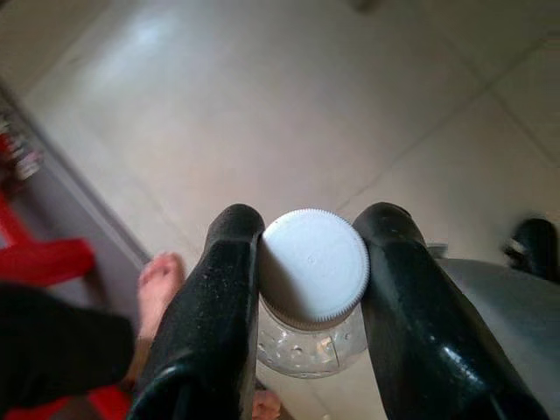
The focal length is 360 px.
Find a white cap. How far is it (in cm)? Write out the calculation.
Location: (313, 260)
Endpoints: (314, 209), (314, 329)
Apparent span = 329 - 209 = 120 px
Actual span ~ 2.8 cm
Distance from the camera = focal length * actual span / apparent span = 360 * 2.8 / 120 = 8.4 cm
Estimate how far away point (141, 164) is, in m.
0.714
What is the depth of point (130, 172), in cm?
71.9
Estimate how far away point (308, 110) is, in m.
0.645
